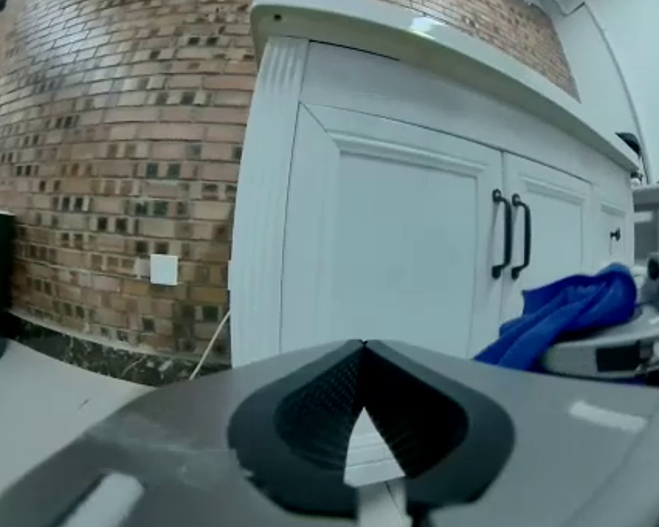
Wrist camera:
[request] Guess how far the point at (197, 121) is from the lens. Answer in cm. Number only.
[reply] 60.5
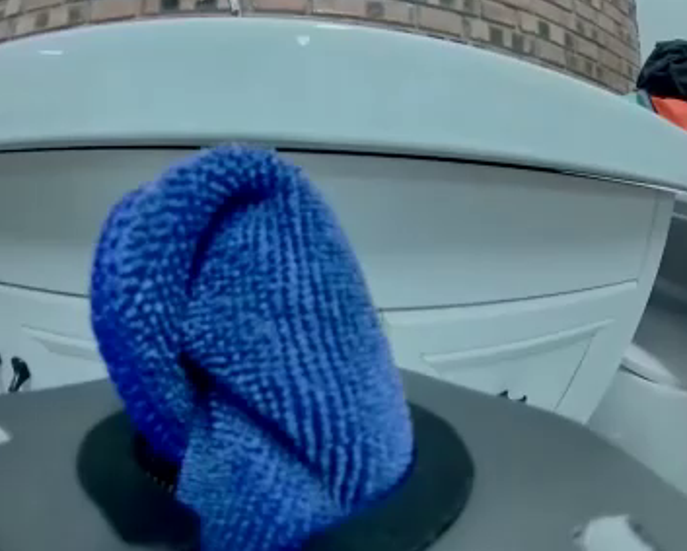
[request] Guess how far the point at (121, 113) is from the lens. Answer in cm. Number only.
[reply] 7.9
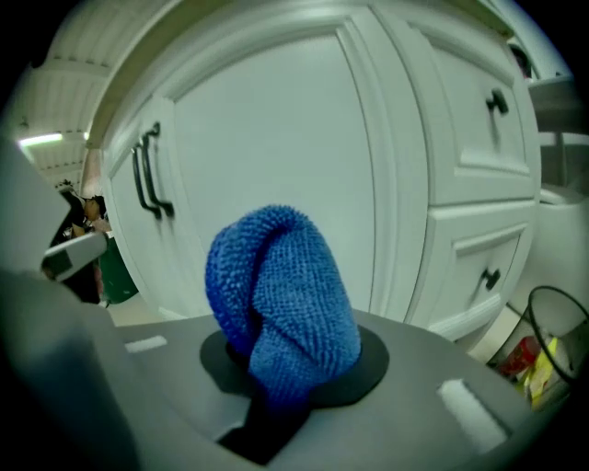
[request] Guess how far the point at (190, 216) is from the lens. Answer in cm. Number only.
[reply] 13.9
